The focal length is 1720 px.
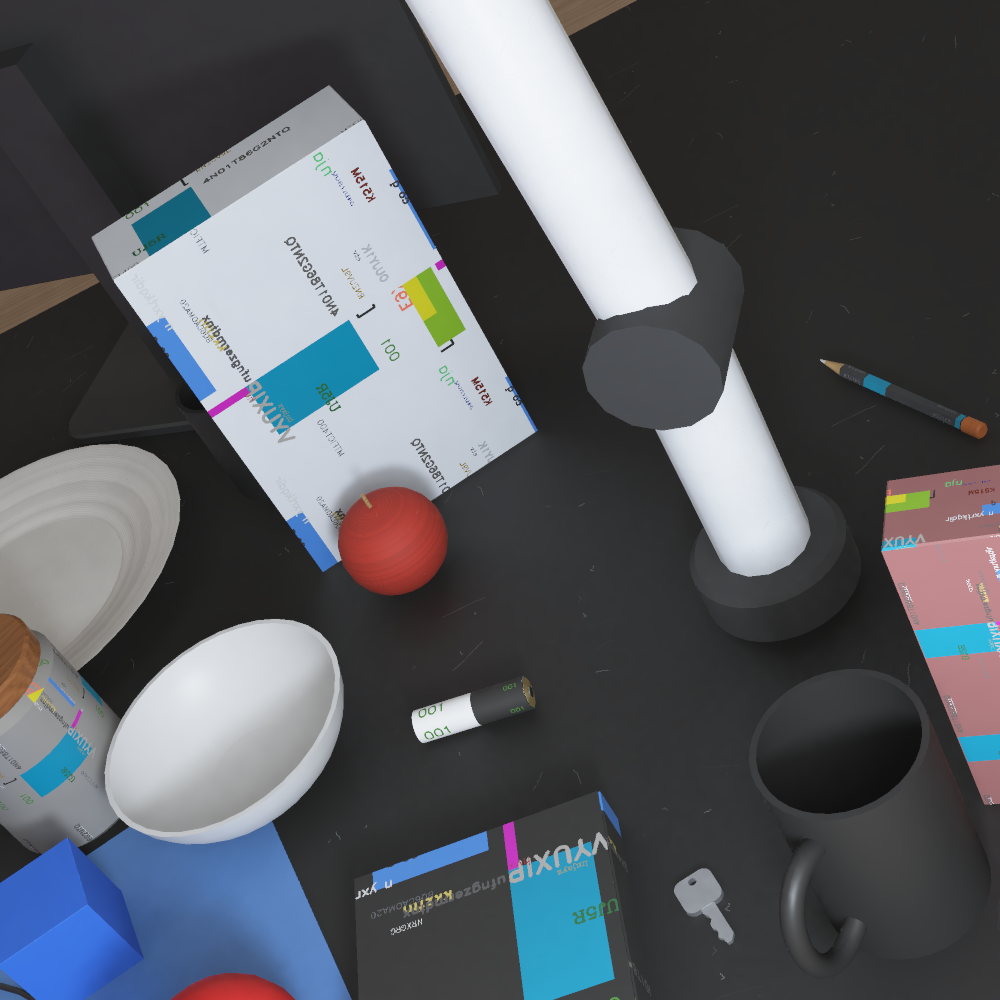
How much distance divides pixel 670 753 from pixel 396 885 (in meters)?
0.149

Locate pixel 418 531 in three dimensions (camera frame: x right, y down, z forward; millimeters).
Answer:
(-47, 18, 989)

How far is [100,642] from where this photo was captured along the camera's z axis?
1.085 m

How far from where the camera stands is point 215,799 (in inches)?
37.87

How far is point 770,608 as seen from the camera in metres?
0.856

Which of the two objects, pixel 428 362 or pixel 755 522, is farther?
pixel 428 362

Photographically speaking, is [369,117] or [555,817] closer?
[555,817]

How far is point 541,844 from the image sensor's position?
816 millimetres

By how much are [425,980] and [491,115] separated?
38.8 centimetres

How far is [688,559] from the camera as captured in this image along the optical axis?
0.946 m

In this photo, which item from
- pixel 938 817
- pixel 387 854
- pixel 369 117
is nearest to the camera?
pixel 938 817

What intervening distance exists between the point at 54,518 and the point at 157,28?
1.183ft

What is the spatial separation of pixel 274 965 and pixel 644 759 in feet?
0.698

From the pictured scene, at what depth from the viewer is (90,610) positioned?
1141 mm

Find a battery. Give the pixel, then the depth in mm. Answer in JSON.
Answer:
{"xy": [473, 709], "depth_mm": 912}

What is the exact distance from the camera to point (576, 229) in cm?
72.9

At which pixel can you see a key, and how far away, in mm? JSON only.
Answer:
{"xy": [704, 901], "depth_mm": 784}

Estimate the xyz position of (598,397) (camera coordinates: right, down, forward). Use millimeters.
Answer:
(45, -47, 785)

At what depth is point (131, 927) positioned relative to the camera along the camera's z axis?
92.1cm
